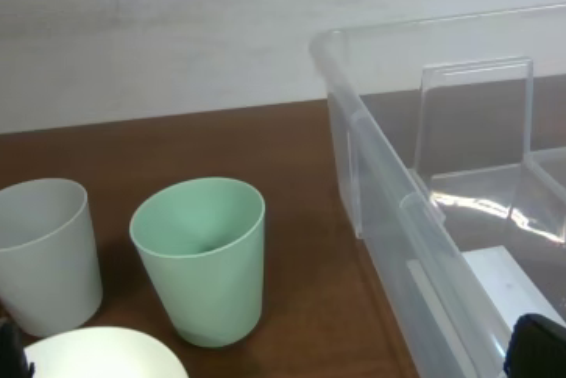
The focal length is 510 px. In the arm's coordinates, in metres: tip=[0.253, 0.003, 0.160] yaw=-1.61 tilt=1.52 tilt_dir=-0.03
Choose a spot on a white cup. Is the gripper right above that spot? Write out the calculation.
White cup: at (7, 219)
Going straight down, the gripper lands: below the picture
Gap right in the picture ≈ -0.187 m
Gap up in the picture ≈ 0.211 m
Picture right, in the arm's axes = (cos(yaw), sin(yaw)) = (cos(-1.61), sin(-1.61)) = (-0.039, -0.999)
Picture up, in the arm's axes = (-sin(yaw), cos(yaw)) = (0.999, -0.039)
Move = gap right * picture right + gap up * picture up = -0.187 * (-0.039, -0.999) + 0.211 * (0.999, -0.039) = (0.218, 0.179) m
New position = tip + move = (0.253, 0.003) + (0.218, 0.179) = (0.471, 0.182) m
Length of the move = sqrt(0.218^2 + 0.179^2) = 0.282 m
Lined up (within 0.02 m)? 0.282 >= 0.02, so no
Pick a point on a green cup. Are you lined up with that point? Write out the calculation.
Green cup: at (197, 225)
Going straight down, the gripper lands: below the picture
Gap right in the picture ≈ -0.060 m
Gap up in the picture ≈ 0.207 m
Picture right, in the arm's axes = (cos(yaw), sin(yaw)) = (cos(-1.61), sin(-1.61)) = (-0.039, -0.999)
Picture up, in the arm's axes = (-sin(yaw), cos(yaw)) = (0.999, -0.039)
Move = gap right * picture right + gap up * picture up = -0.060 * (-0.039, -0.999) + 0.207 * (0.999, -0.039) = (0.209, 0.052) m
New position = tip + move = (0.253, 0.003) + (0.209, 0.052) = (0.462, 0.055) m
Length of the move = sqrt(0.209^2 + 0.052^2) = 0.215 m
Lined up (within 0.02 m)? 0.215 >= 0.02, so no
